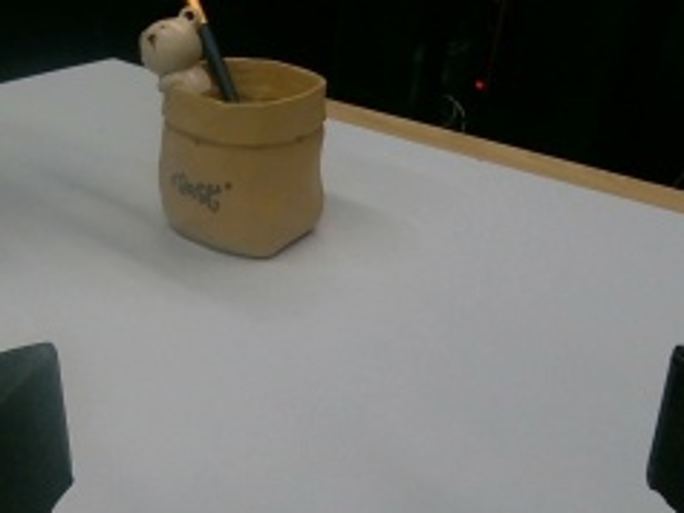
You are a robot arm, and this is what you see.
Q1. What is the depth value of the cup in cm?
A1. Close to 29 cm.

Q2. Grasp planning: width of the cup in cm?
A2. 8 cm or so.

